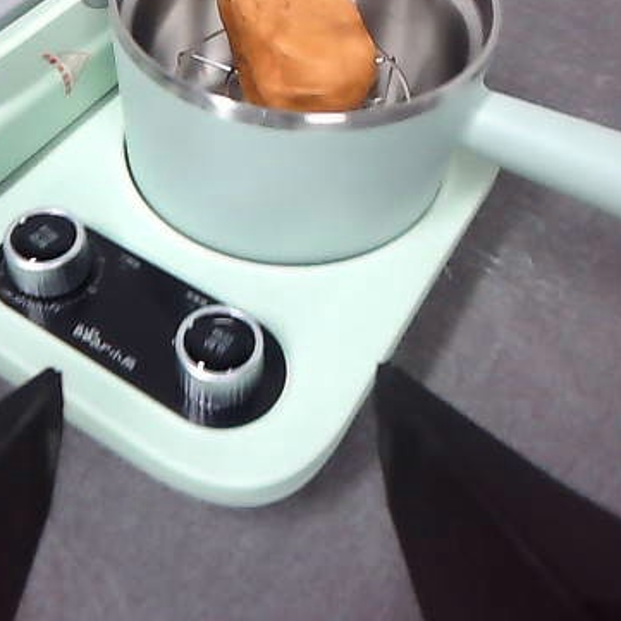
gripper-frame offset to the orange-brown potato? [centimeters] Go 3.2 cm right, 2.6 cm up and 21.1 cm forward.
